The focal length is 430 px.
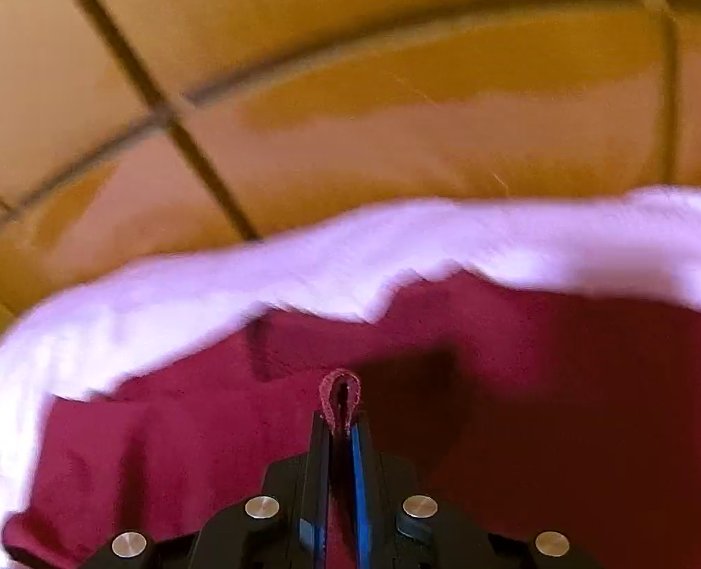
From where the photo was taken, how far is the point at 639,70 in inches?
9.06

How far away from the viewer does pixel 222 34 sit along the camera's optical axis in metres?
0.28

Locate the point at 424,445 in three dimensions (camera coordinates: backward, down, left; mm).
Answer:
(-186, 75, -35)

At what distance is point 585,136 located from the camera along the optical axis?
286 millimetres

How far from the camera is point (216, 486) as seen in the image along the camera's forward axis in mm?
205

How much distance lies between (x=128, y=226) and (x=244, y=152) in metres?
0.21

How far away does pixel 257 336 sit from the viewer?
27.3 centimetres

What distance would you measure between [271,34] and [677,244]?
1.033 feet

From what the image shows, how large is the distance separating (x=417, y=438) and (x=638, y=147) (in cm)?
28.9

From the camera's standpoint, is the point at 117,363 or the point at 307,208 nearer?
the point at 117,363

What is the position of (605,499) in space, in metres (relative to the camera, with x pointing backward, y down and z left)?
(-0.137, 0.087, -0.108)

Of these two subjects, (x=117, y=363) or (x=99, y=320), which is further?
(x=99, y=320)

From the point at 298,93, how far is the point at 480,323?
0.23 meters

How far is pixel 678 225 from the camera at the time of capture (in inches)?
8.54

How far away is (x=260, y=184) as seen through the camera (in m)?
0.40

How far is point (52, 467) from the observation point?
24.9 cm

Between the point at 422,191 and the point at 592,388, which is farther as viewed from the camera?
the point at 422,191
